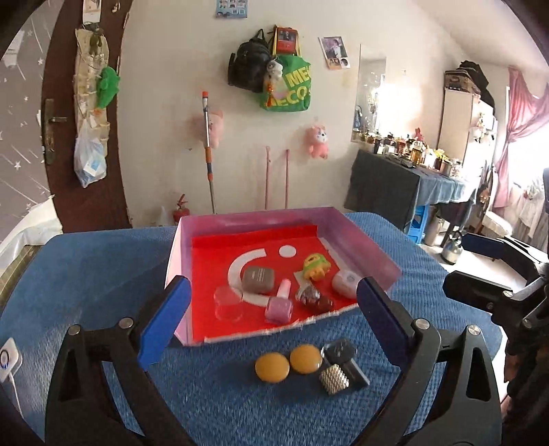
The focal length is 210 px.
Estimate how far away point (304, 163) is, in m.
1.53
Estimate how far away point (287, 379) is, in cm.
18.7
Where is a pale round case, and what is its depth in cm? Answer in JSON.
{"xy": [345, 283], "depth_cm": 29.9}
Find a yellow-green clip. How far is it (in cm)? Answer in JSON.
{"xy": [314, 267], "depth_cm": 32.1}
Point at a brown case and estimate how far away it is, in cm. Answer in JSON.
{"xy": [258, 279], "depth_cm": 30.9}
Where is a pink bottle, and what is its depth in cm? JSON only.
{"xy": [280, 304], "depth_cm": 26.4}
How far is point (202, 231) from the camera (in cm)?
37.7
